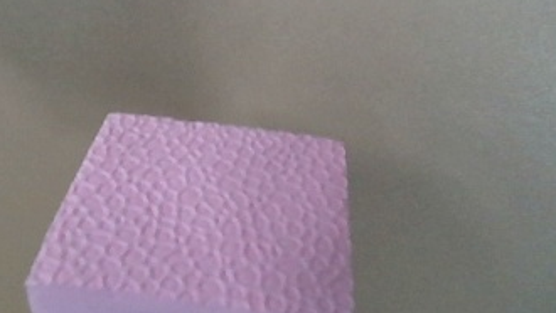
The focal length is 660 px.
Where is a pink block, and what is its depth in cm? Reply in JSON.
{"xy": [189, 285], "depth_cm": 11.8}
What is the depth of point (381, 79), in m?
0.264
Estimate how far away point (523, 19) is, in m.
0.249
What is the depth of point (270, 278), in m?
0.121
